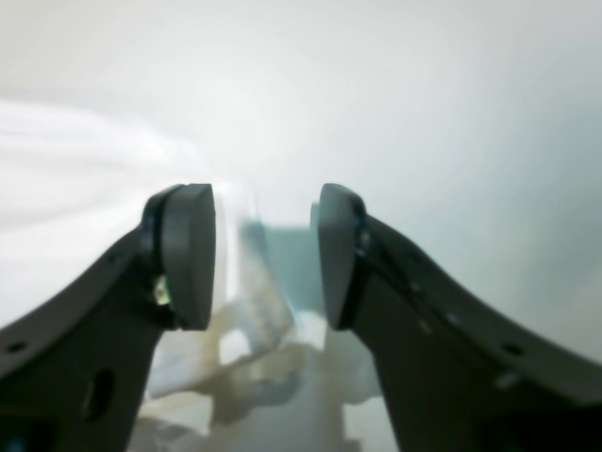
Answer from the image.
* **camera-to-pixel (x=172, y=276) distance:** 8.3cm
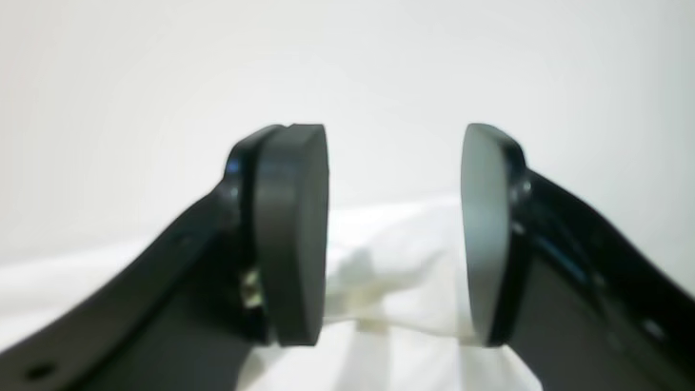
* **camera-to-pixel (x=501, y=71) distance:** 26.6cm
